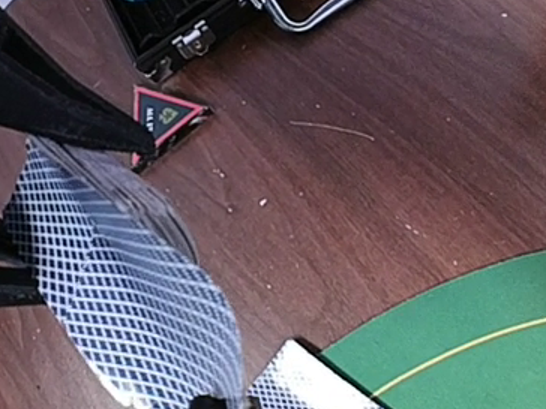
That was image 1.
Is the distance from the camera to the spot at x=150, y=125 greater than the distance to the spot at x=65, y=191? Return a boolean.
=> true
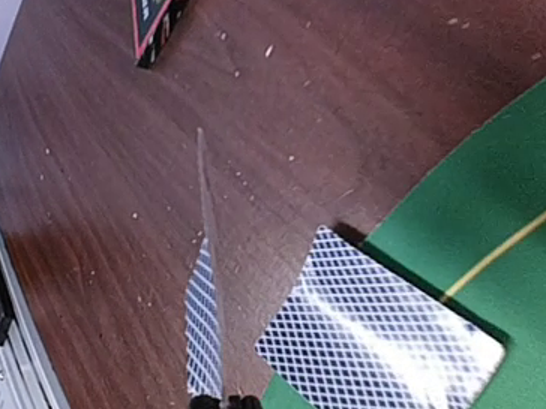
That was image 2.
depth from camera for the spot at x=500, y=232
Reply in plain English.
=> Around 15.3 cm.
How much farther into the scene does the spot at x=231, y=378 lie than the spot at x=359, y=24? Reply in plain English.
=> Estimated 3.7 cm.
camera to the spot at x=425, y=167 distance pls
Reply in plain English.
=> 17.4 cm.
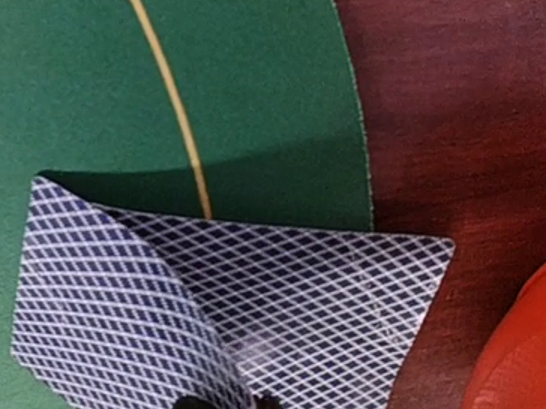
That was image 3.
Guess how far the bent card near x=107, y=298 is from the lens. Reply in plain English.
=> Maybe 10.6 cm.
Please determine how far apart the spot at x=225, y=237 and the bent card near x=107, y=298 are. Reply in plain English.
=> The distance is about 2.9 cm.
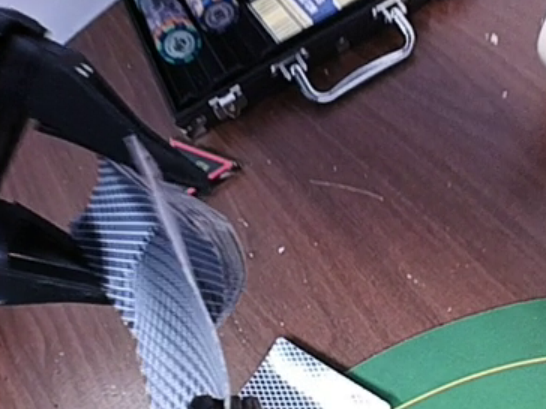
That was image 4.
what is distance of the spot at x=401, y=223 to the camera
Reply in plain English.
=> 33.3 cm.
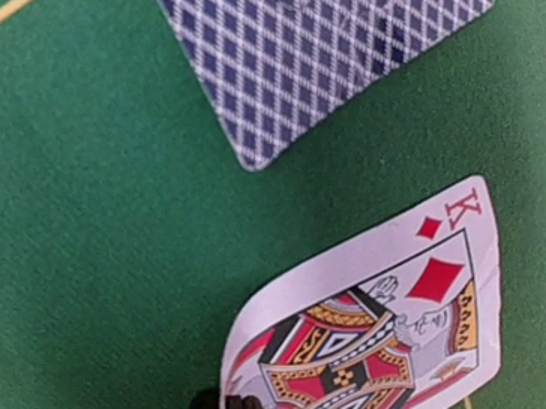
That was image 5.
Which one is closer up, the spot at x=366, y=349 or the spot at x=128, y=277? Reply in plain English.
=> The spot at x=128, y=277 sits closer.
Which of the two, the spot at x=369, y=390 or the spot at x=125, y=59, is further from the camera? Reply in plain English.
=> The spot at x=369, y=390 lies farther out.
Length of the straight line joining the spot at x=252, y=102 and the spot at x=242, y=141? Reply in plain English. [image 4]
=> They're about 3.4 cm apart.
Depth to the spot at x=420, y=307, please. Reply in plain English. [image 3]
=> Its depth is about 12.3 cm.
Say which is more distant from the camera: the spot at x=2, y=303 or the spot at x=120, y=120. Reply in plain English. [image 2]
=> The spot at x=2, y=303 sits farther back.
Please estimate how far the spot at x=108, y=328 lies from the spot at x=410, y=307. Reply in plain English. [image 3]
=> Looks like 7.2 cm.
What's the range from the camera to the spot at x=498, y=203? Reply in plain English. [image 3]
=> Looks like 11.9 cm.
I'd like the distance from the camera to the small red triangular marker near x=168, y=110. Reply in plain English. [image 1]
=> The small red triangular marker near x=168, y=110 sits about 33.9 cm away.
